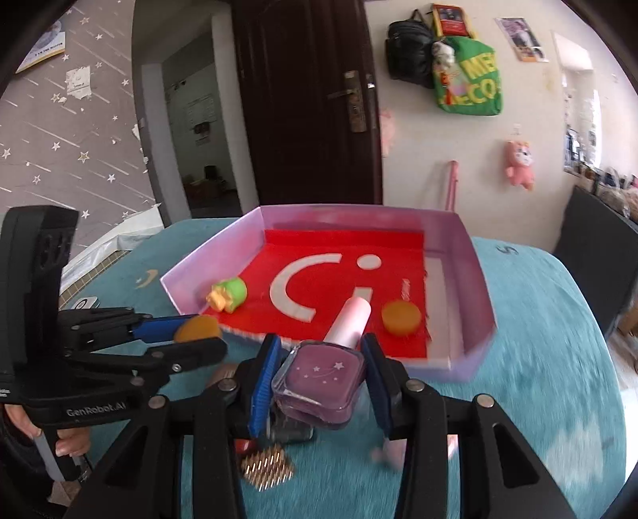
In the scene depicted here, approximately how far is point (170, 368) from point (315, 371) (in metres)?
0.079

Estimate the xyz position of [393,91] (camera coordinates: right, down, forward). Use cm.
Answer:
(35.5, -89.0, 88.3)

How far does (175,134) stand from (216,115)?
50.00 inches

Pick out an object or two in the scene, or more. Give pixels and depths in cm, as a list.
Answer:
- nail polish bottle (323, 379): 9.5 cm

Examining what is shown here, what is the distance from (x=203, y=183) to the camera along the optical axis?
12.360 feet

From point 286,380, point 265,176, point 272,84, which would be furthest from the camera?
point 265,176

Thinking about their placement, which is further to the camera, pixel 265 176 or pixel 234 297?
pixel 265 176

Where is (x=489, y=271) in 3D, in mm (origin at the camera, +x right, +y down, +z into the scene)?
(238, -8, 283)

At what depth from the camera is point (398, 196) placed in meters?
1.210

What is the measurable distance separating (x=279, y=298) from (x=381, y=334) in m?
0.130

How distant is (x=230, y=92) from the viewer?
1120 millimetres

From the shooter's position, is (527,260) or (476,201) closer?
(527,260)

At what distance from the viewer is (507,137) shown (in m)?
0.776

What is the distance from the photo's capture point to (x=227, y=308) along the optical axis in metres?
0.261

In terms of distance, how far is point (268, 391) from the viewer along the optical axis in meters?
0.088

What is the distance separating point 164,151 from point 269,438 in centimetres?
249.9

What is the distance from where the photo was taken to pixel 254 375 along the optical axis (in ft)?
0.274

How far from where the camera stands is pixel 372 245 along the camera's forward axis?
13.79 inches
